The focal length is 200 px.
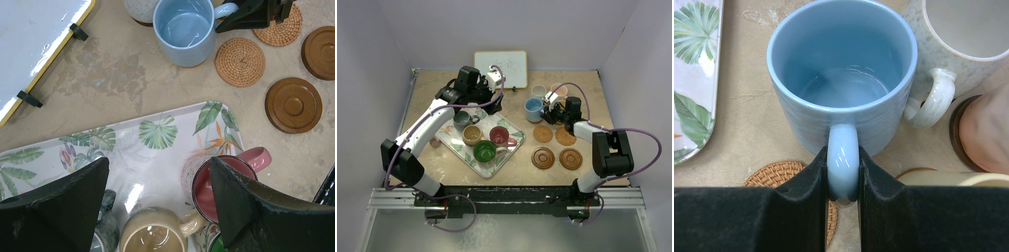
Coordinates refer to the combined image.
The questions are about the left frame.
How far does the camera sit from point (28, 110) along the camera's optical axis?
1.223 ft

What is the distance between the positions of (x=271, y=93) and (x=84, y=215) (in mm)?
387

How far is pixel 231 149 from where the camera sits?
379 millimetres

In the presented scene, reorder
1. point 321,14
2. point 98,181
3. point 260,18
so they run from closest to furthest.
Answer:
1. point 98,181
2. point 260,18
3. point 321,14

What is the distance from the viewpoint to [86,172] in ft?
0.361

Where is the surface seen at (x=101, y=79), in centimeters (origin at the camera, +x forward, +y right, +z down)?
(38.5, -12.9, -9.2)

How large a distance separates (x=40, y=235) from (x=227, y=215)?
8.2 centimetres

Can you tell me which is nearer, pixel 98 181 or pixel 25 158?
pixel 98 181

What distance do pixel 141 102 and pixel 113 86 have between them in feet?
0.202

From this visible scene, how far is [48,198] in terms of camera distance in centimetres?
7.6

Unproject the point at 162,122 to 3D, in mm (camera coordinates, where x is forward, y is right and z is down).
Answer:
(377, -14, -11)

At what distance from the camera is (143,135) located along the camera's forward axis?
14.66 inches

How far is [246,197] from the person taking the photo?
80mm

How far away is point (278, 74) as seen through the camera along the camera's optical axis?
15.84 inches

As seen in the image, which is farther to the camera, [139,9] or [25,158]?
[25,158]

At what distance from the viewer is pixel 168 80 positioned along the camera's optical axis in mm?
391

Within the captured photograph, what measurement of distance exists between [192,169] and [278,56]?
0.990 feet
